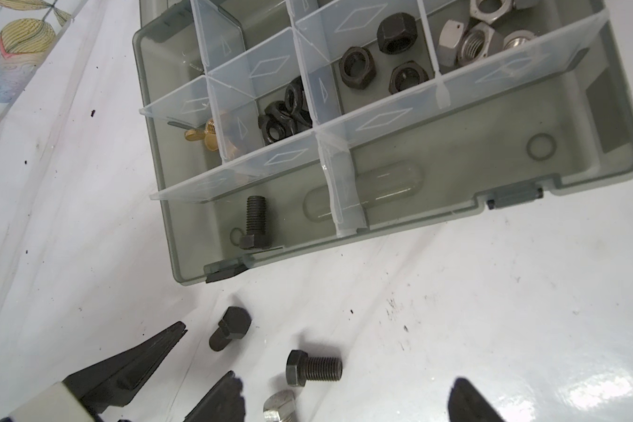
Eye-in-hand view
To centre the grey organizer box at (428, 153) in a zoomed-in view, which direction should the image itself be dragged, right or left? left
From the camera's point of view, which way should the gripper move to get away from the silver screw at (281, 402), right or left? right
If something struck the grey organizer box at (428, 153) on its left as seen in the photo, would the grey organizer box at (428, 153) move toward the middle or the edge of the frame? the edge
